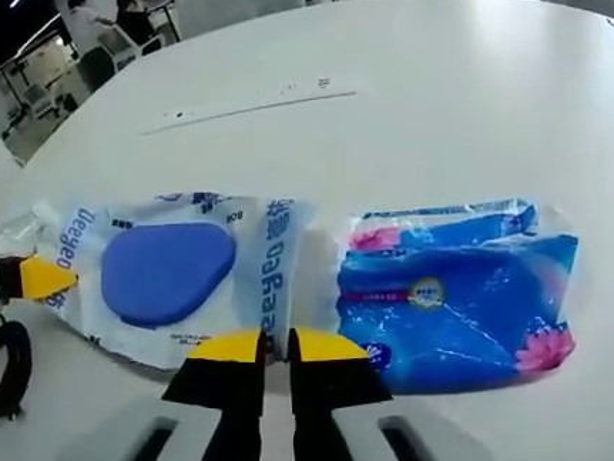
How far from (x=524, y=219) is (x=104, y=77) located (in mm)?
3805

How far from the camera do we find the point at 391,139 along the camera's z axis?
0.240 metres

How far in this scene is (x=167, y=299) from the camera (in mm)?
159

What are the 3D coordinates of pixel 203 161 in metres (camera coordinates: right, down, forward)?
(-0.102, -0.067, 0.278)

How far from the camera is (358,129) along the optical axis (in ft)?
0.846

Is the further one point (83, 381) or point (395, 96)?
point (395, 96)

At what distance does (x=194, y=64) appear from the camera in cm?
52.1

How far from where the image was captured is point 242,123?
1.008 feet

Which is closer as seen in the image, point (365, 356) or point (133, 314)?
point (365, 356)

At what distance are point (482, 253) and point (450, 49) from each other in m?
0.356

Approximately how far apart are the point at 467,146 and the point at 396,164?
0.221 ft

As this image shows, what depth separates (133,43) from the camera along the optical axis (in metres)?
1.969

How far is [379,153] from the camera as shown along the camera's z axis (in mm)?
233

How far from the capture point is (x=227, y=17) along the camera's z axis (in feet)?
2.641

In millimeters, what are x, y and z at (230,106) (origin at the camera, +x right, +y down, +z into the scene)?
(-94, -154, 344)

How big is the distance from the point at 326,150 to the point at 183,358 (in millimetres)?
193

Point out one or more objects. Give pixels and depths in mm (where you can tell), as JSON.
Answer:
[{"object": "black cable", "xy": [3, 367]}, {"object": "blue tissue pack", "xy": [462, 303], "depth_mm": 134}]

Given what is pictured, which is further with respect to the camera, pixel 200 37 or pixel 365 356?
pixel 200 37
